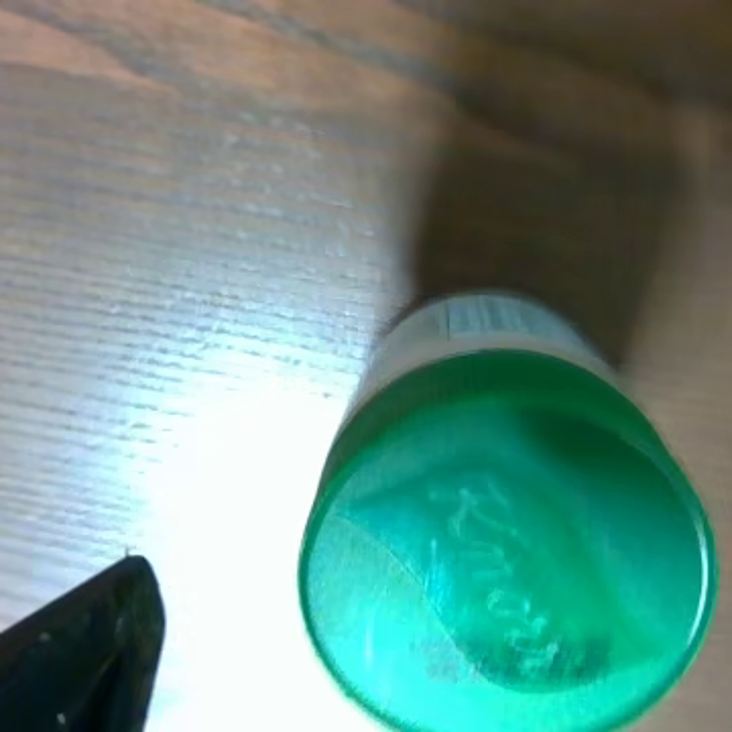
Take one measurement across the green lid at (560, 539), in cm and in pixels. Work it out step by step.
Real span ≈ 6.1 cm
Endpoints: (306, 539), (710, 539)
Apparent span = 710 - 306 = 404 px
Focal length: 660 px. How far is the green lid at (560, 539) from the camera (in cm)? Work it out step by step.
Depth = focal length * real span / apparent span = 660 * 6.1 / 404 = 10.0 cm
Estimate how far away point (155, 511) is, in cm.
19.0
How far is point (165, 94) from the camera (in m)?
0.16
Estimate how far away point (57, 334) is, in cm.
17.6
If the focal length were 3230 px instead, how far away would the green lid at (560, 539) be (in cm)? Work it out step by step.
Depth = focal length * real span / apparent span = 3230 * 6.1 / 404 = 48.8 cm
